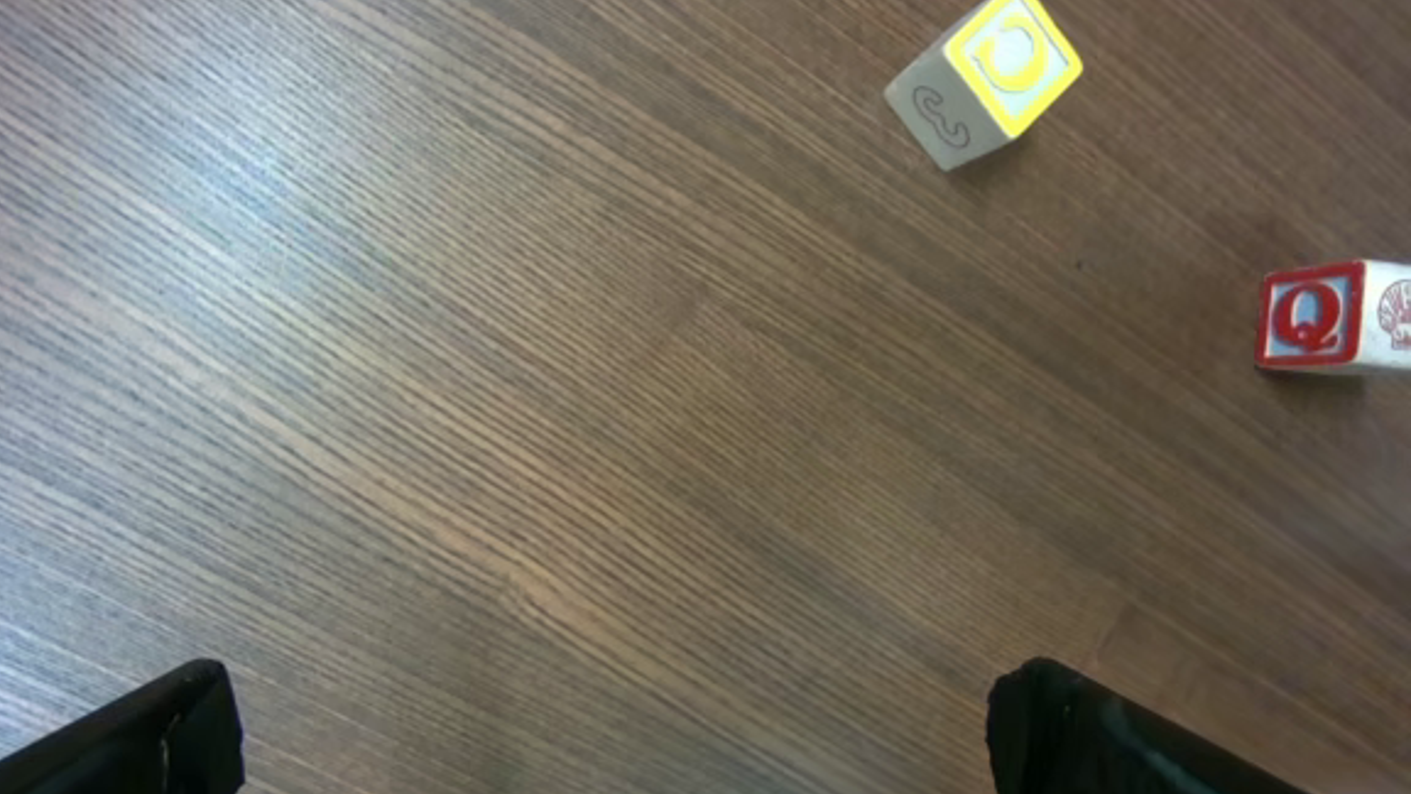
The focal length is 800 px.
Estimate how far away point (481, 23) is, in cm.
20.6
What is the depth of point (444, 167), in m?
0.205
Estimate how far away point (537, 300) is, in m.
0.209
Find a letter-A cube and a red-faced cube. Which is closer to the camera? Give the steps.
Letter-A cube: pixel (1000, 64), depth ≈ 19.8 cm
Red-faced cube: pixel (1338, 307), depth ≈ 22.8 cm
Comparison: 19.8 < 22.8
Closer: letter-A cube
